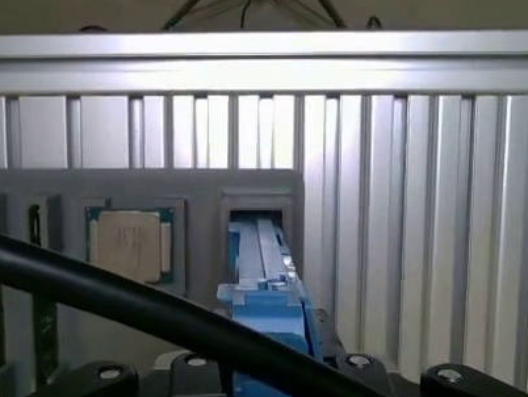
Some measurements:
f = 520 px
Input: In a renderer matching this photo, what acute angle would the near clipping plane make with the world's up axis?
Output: around 84 degrees
